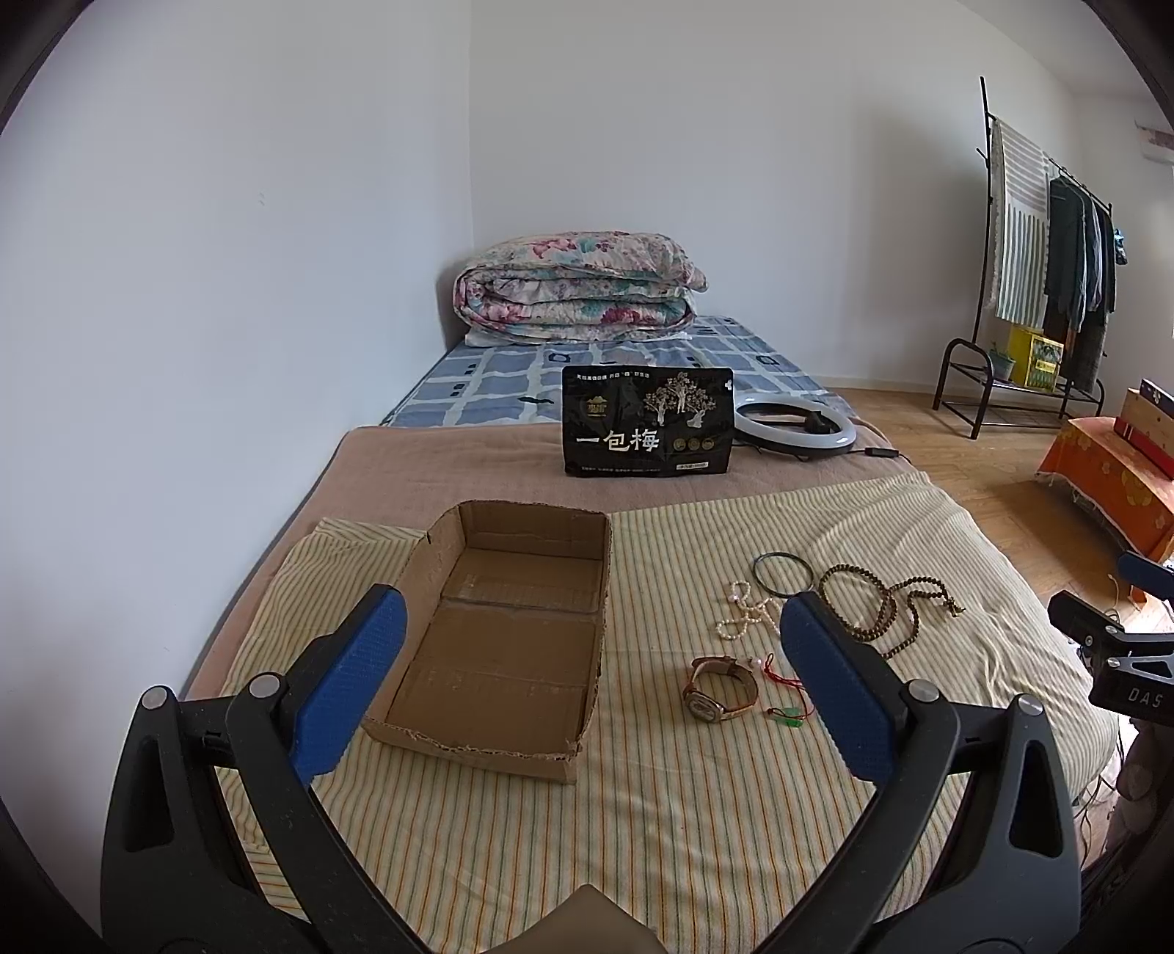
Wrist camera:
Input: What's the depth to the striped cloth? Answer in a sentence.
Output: The striped cloth sits 9.2 in from the camera.
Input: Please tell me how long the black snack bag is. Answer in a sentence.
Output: Taking its longest dimension, the black snack bag measures about 9.4 in.
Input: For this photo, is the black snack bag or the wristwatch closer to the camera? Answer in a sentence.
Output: In the depth comparison of the black snack bag and the wristwatch, the closer one is the wristwatch.
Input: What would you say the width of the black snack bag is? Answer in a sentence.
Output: The width of the black snack bag is 6.0 in.
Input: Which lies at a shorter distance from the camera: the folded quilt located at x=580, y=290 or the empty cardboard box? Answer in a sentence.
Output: Out of the folded quilt and the empty cardboard box, closest to the camera is the empty cardboard box.
